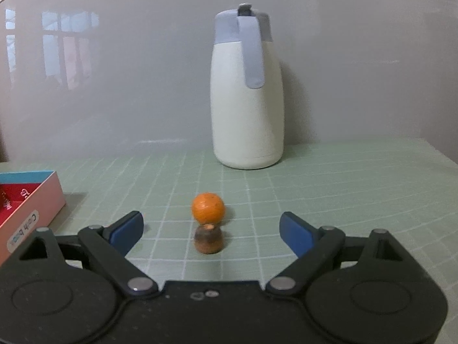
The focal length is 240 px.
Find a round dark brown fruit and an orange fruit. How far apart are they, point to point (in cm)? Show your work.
Round dark brown fruit: at (208, 234), depth ≈ 22.3 cm
Orange fruit: at (208, 208), depth ≈ 25.6 cm
Gap in the image plane ≈ 1.9 cm
Depth gap = 25.6 - 22.3 = 3.3 cm
Distance = sqrt(gap in the image plane^2 + depth gap^2) = sqrt(1.9^2 + 3.3^2) = 3.8 cm
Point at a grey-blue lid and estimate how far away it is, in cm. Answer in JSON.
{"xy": [226, 21], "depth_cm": 32.4}
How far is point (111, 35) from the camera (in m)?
0.44
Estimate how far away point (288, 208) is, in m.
0.29
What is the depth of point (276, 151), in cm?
39.6
